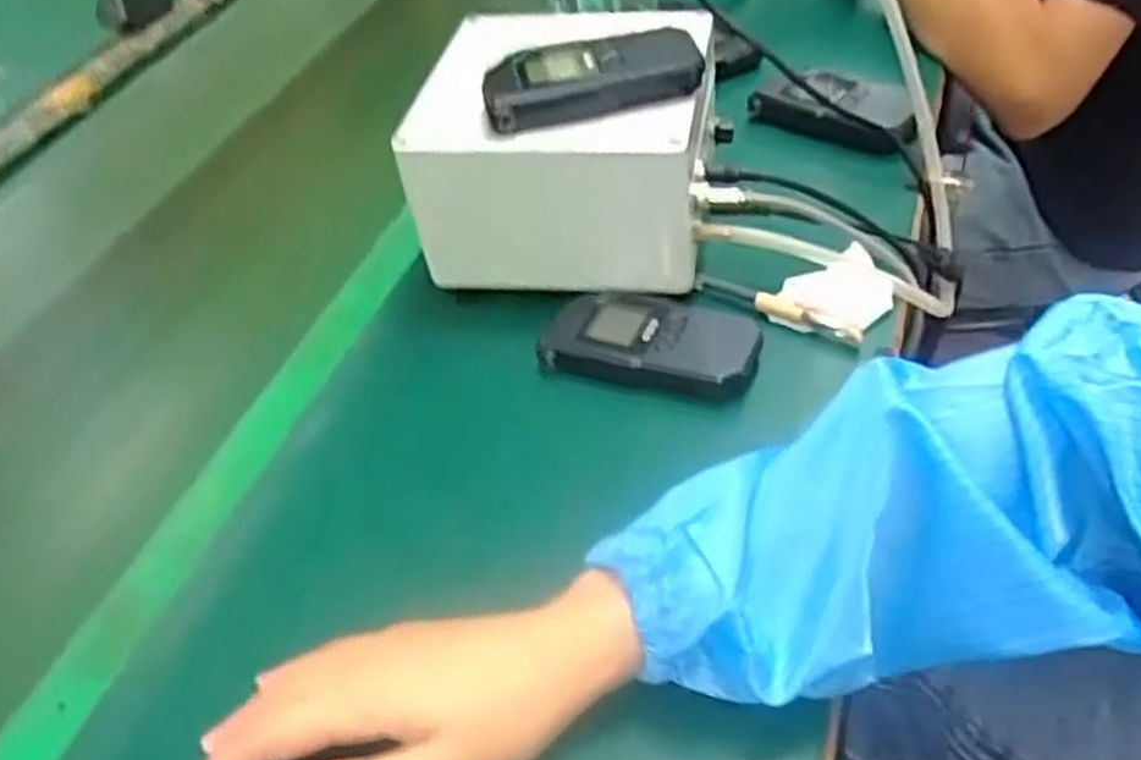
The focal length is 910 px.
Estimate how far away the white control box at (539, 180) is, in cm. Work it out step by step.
Opposite edges: (392, 151), (705, 151)
Actual size ≈ 18.8 cm
Size in the image = 705 − 392 = 313 px
Depth = focal length × actual size ÷ size in the image = 910 × 18.8 ÷ 313 = 54.7 cm
